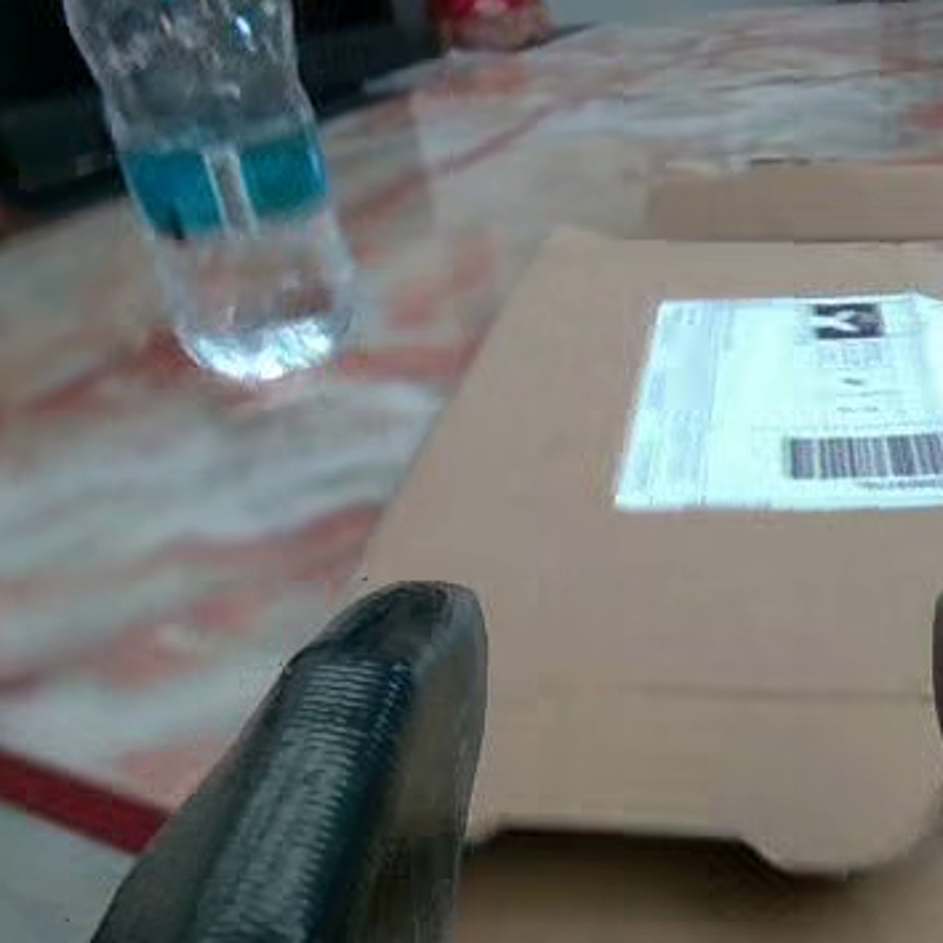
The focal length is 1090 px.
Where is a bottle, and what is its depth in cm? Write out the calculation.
Pixel: (209, 155)
Endpoints: (119, 163), (307, 96)
Size in pixels = √((307 - 119)² + (163 - 96)²) = 200 px
Actual size ≈ 5.2 cm
Distance from the camera = focal length · actual size / size in pixels = 1090 · 5.2 / 200 = 28.3 cm
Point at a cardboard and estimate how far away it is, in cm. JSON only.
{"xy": [837, 590], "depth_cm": 16.8}
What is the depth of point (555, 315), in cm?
27.2
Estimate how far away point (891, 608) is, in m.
0.163
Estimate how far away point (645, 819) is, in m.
0.132
